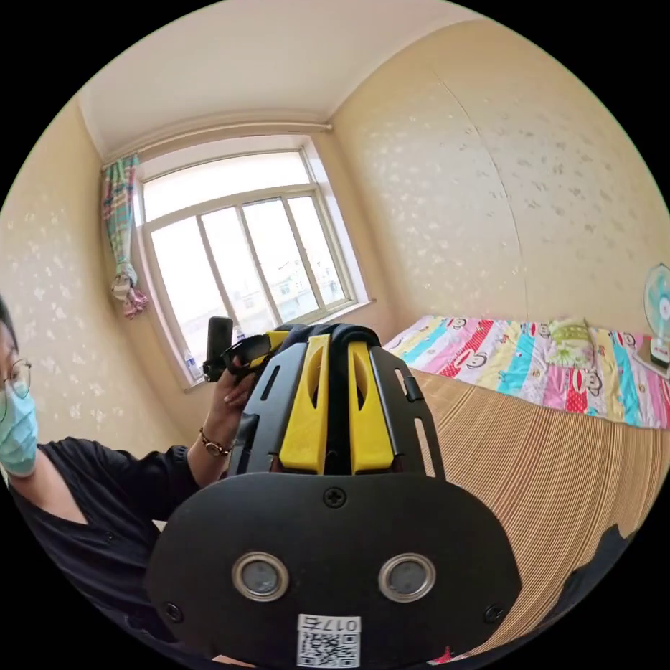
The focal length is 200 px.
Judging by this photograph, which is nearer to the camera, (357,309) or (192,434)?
(192,434)

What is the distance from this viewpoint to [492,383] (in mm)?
760

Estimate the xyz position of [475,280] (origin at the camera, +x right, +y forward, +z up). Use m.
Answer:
(1.074, 1.280, 0.428)

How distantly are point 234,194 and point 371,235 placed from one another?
1449 mm

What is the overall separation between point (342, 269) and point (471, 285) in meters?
1.263

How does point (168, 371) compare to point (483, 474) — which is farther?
point (168, 371)

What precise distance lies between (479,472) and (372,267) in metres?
1.927

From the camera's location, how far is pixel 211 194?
4.543 ft

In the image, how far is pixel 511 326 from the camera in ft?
3.500

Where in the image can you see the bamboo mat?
(550,465)

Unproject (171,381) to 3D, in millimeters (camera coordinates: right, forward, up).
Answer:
(-1293, 1228, -358)

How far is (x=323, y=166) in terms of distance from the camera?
1.653m

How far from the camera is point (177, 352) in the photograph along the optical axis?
1290 millimetres

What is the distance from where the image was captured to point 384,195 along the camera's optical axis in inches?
62.74

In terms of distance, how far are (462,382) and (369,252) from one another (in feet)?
5.177

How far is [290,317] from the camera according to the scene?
72.17 inches

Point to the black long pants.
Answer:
(599,558)

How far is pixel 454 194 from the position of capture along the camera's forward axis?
109.8cm

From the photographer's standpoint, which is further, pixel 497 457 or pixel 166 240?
pixel 166 240

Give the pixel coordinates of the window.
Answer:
[241, 257]
